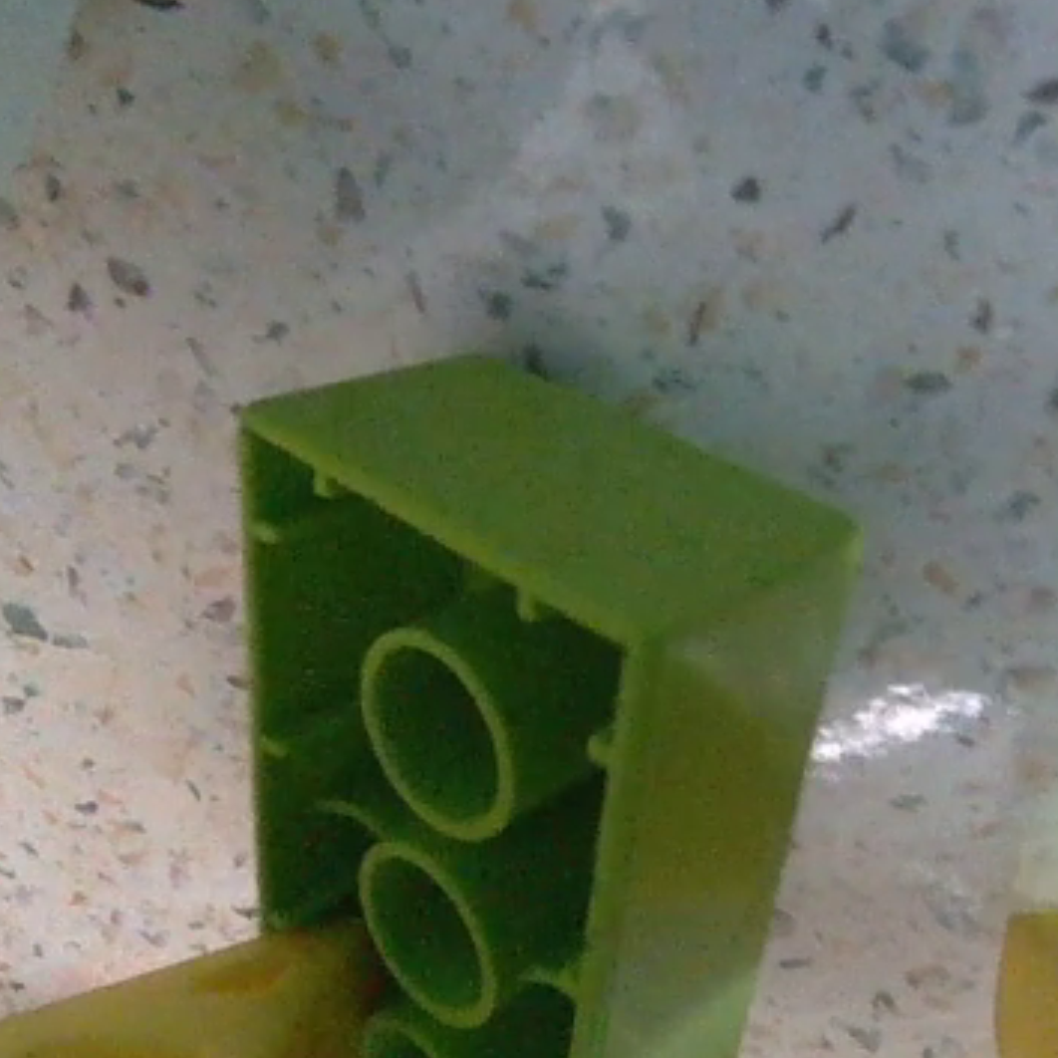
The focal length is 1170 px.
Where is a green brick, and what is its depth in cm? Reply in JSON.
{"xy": [515, 688], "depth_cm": 6.2}
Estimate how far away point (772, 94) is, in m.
0.07
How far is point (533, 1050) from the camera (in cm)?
7.9
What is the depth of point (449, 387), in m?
0.07
